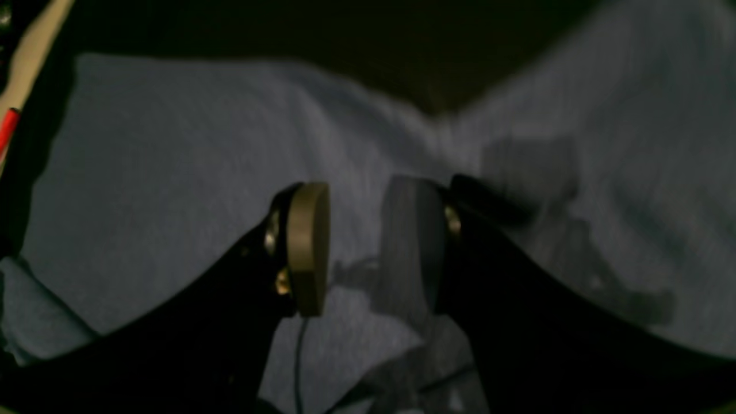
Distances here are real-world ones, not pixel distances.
[request] Measure the straight-line distance from pixel (690, 270) to pixel (360, 211). Tell me briefly.
[reply] Looks like 168mm.
[request] What's the distance to pixel (360, 211) from the camera position? Answer in a sentence.
[reply] It's about 206mm away.
[request] What depth does the camera see pixel (426, 35) at? Answer in a sentence.
[reply] It's 203mm away.
[request] what depth is pixel (614, 134) at
Answer in a sentence.
[reply] It's about 158mm away.
[request] Can you tell how far pixel (263, 138) is from the camera? Tell me briefly.
[reply] Estimated at 241mm.
[request] Work out how far pixel (690, 270) is from the camera's viewpoint. Tell me briefly.
[reply] Around 142mm.
[request] Am I right that pixel (170, 138) is closer to the camera than pixel (360, 79), or not?
[reply] No
[request] distance pixel (360, 79) and pixel (614, 134)
Tell me briefly.
[reply] ~151mm
